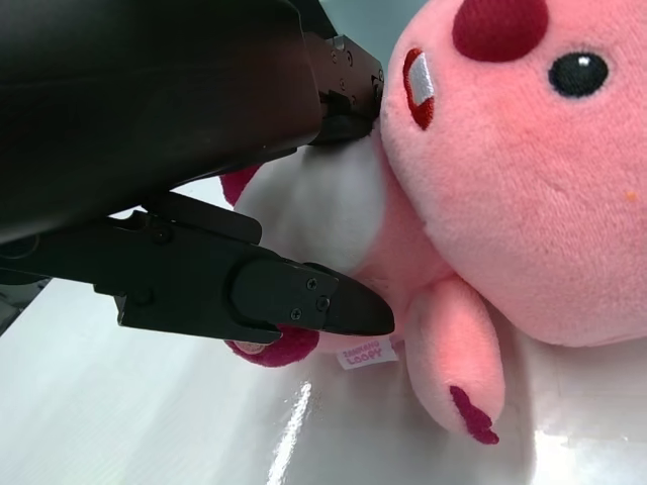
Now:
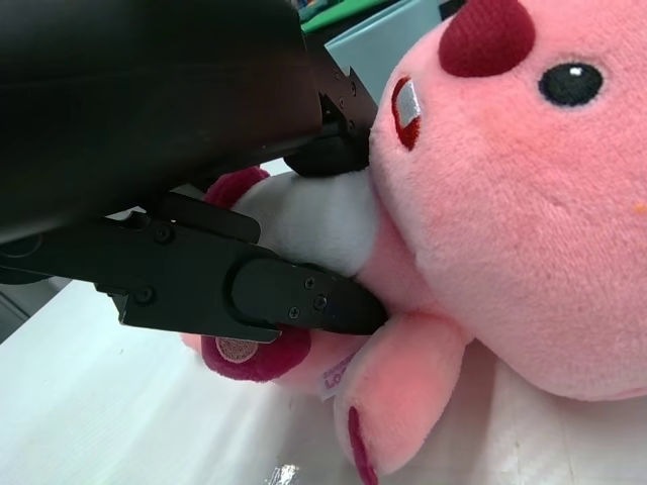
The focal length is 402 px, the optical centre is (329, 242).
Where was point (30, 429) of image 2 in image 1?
[83, 378]
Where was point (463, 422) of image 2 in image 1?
hidden
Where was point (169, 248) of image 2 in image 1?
on the gripper
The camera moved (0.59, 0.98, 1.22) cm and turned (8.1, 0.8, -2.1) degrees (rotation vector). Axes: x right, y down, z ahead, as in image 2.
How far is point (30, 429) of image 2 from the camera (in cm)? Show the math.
In image 1: (83, 378)
Lens distortion: small
With the camera's turn undone = (83, 378) rotated by (-8.1, -0.8, 2.1) degrees = (54, 436)
Shift in x = 54 - 30 = 24 px
Pixels from centre = 54 - 329 = -275 px
Depth = (focal length * move right - pixels from centre * move ahead) / shift = (402 * 0.59 - (-275) * 1.22) / 24 = (237.18 - (-335.5)) / 24 = 572.68 / 24 = 23.9 cm
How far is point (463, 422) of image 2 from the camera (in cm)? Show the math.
In image 1: hidden, so can't triangulate
Depth by eye: about 12.7 cm
